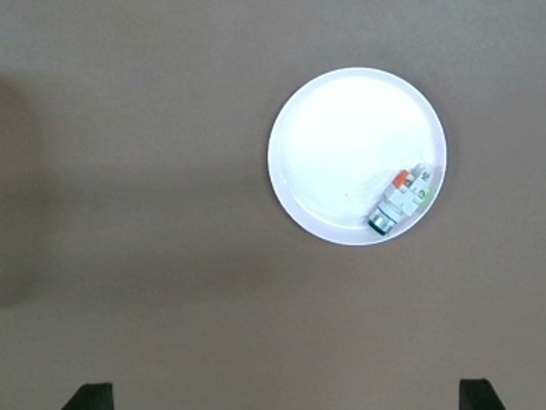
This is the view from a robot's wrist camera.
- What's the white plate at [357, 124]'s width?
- about 0.184 meters
